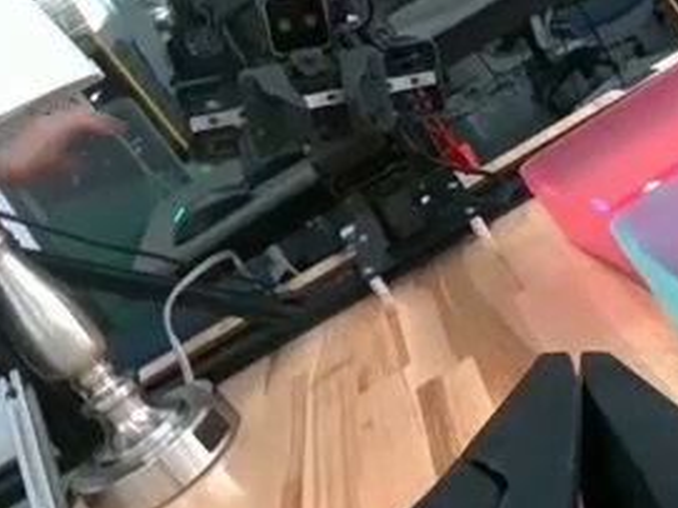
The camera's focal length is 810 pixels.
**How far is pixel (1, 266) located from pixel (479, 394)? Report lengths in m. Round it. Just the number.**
0.36

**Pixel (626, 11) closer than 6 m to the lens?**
Yep

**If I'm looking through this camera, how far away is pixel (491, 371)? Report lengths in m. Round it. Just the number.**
0.51

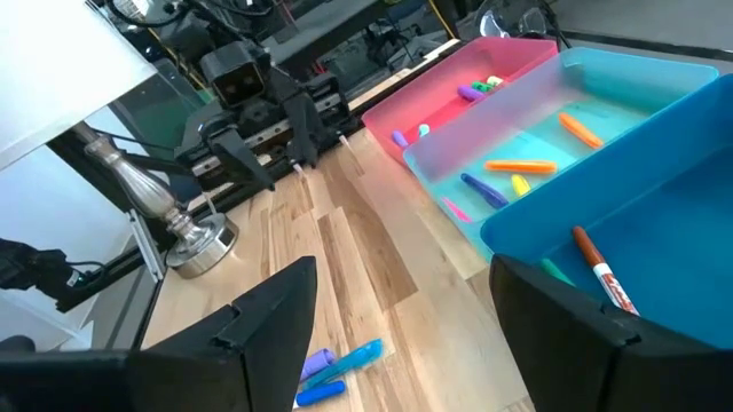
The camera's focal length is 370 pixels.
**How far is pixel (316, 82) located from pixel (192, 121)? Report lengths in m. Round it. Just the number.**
1.17

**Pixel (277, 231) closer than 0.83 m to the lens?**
Yep

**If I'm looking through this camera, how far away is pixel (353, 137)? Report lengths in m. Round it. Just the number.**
0.73

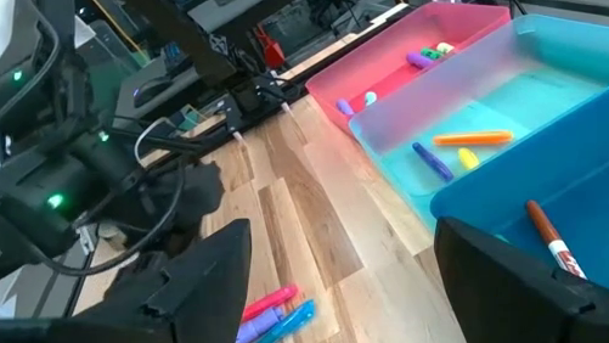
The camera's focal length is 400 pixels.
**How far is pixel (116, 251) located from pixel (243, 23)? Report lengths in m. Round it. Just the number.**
0.70

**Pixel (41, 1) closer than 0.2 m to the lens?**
Nope

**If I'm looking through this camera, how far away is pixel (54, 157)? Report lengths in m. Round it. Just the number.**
0.32

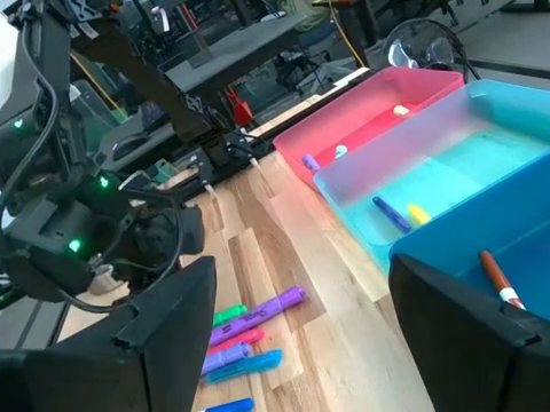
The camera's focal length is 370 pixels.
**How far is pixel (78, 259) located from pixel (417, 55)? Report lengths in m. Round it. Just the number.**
2.25

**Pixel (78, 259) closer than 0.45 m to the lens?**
Yep

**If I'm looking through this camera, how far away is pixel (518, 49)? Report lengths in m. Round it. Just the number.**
2.51

